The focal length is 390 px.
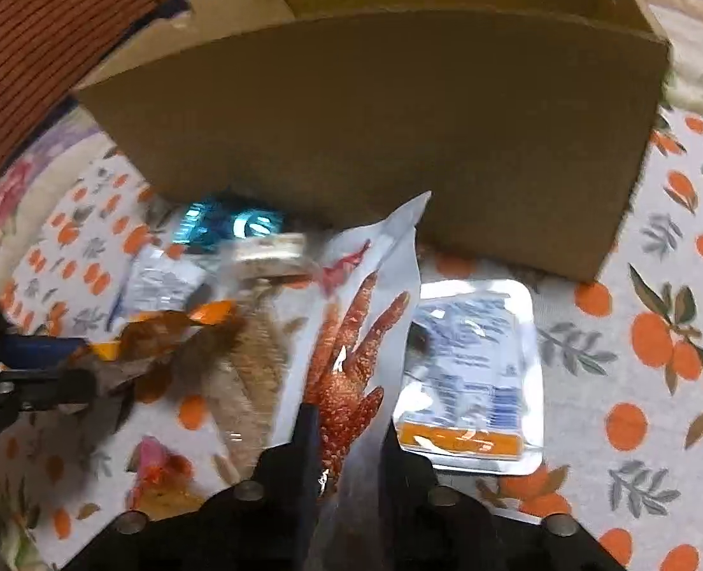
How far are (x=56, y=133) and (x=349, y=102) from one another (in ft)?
1.808

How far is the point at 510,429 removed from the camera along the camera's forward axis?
13.9 cm

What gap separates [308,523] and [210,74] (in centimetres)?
16.7

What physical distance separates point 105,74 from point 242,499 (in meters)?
0.282

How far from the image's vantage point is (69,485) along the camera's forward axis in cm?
17.4

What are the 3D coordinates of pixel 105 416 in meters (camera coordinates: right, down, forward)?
(-0.150, 0.077, 0.194)

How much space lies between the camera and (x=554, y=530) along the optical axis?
60mm

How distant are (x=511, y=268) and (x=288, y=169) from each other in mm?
121

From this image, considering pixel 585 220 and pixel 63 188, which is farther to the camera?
pixel 63 188

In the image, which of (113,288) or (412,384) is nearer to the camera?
(412,384)

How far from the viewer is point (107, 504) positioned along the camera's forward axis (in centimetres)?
16.2

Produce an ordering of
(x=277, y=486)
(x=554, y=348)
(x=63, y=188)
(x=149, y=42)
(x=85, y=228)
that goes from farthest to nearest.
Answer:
(x=63, y=188), (x=85, y=228), (x=149, y=42), (x=554, y=348), (x=277, y=486)

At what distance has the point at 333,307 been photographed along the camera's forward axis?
5.64 inches

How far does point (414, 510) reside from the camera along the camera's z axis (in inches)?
2.91

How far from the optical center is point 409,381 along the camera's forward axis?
0.153 meters

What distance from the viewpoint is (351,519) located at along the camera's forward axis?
0.103m

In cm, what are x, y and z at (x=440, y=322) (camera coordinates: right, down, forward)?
(3.9, 1.6, 16.6)

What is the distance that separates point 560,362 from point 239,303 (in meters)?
0.161

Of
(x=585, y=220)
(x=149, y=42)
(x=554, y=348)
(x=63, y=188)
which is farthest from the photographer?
(x=63, y=188)

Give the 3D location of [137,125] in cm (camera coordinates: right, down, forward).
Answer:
(-12.8, -10.1, 19.9)

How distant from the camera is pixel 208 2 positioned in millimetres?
257

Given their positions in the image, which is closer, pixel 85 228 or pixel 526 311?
pixel 526 311

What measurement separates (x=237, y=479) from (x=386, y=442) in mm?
96
